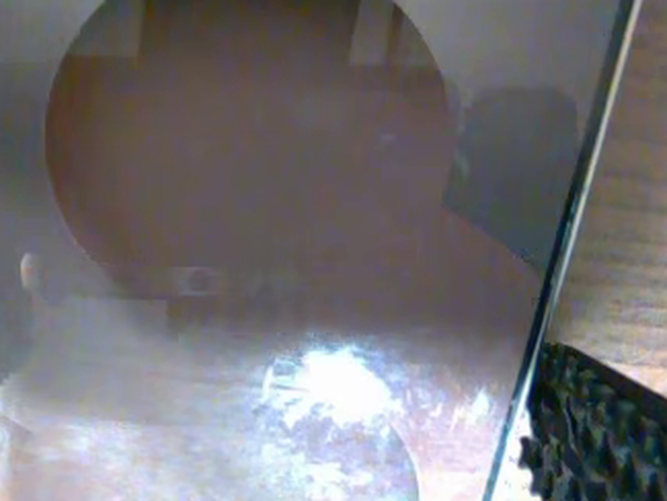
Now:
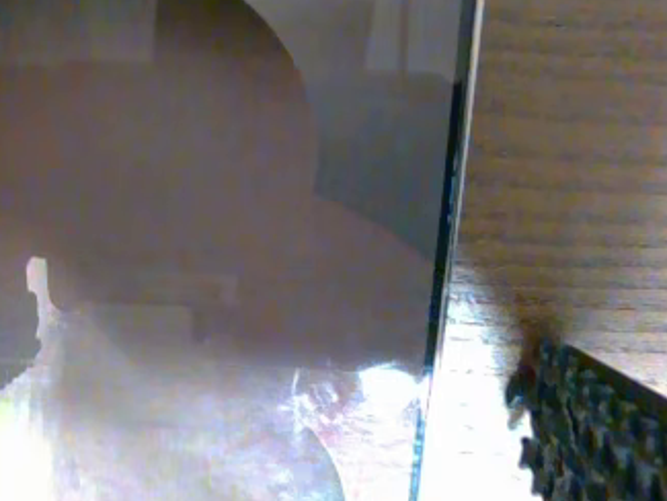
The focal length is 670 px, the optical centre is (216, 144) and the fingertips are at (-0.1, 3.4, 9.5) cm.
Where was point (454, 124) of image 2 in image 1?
[587, 148]
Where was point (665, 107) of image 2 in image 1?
out of view
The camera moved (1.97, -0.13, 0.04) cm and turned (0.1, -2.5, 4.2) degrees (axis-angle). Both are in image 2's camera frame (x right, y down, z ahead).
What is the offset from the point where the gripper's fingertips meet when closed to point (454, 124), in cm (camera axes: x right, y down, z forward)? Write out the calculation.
Match in image 1: (587, 148)
Lens distortion: small
With the camera's turn undone = (587, 148) rotated by (-0.1, 2.5, -4.2) degrees = (625, 120)
Disparity in x = 625 - 454 = 171 px
Pixels from centre = 625 - 216 = 409 px
Depth = (focal length * move right - pixels from centre * move ahead) / disparity = (670 * 1.97 - 409 * 0.04) / 171 = (1319.9 - 16.36) / 171 = 1303.54 / 171 = 7.6 cm
Right of the camera = (x - centre x) * depth / focal length = (454 - 216) * 7.6 / 670 = 2.7 cm
Down from the camera = (y - centre y) * depth / focal length = (124 - 144) * 7.6 / 670 = -0.2 cm
From the fingertips = (right, down, depth) - fingertips = (2.7, -0.2, 7.6) - (-0.1, 3.4, 9.5) = (2.8, -3.6, -1.9) cm
Between the fingers? no
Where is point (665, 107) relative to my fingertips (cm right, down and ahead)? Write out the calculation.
Match in image 1: out of view, so can't triangulate
Depth by eye ≈ 8.2 cm
Right of the camera = (x - centre x) * depth / focal length = (665 - 216) * 8.2 / 670 = 5.5 cm
Down from the camera = (y - centre y) * depth / focal length = (107 - 144) * 8.2 / 670 = -0.5 cm
From the fingertips = (right, down, depth) - fingertips = (5.5, -0.5, 8.2) - (-0.1, 3.4, 9.5) = (5.6, -3.9, -1.3) cm
Between the fingers? no
